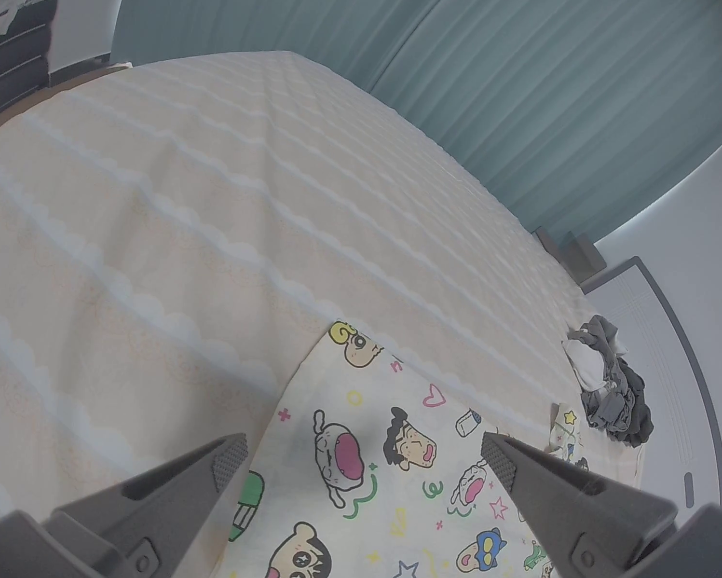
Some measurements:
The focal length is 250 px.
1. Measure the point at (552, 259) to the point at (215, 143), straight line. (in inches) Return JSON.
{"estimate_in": 57.5}
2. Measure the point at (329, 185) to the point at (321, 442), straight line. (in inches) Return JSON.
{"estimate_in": 11.4}
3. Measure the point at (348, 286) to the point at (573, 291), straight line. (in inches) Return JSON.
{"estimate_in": 47.0}
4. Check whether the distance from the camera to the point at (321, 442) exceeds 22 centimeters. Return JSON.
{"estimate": false}
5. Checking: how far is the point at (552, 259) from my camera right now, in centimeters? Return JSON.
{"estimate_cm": 111.7}
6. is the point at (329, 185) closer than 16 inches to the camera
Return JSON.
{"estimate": true}
